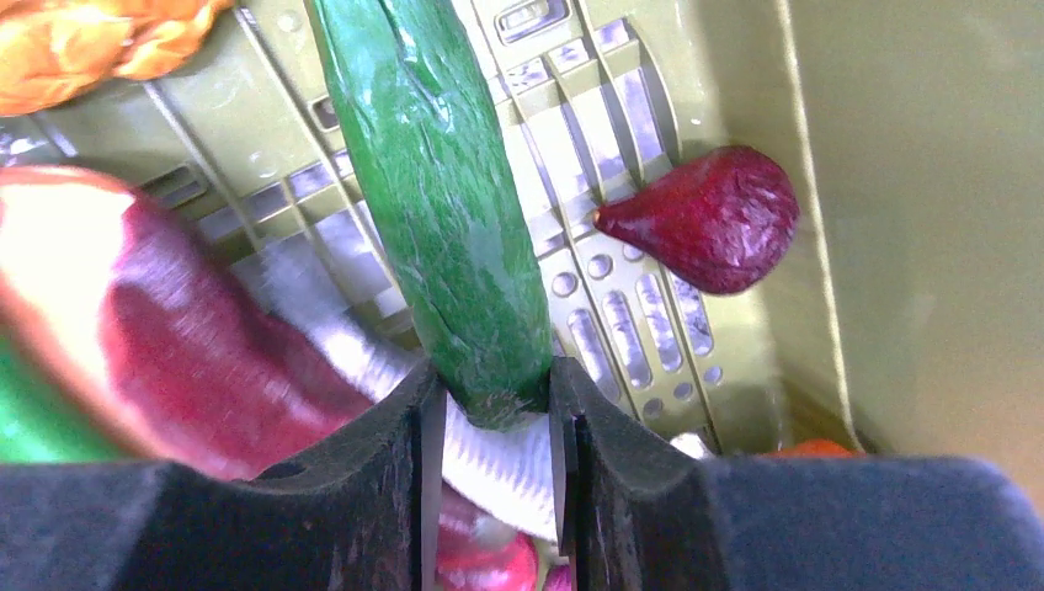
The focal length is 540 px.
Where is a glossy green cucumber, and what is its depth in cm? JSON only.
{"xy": [408, 86], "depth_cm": 8.9}
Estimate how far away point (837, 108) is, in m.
0.153
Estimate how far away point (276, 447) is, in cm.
16.8
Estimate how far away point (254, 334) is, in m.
0.155
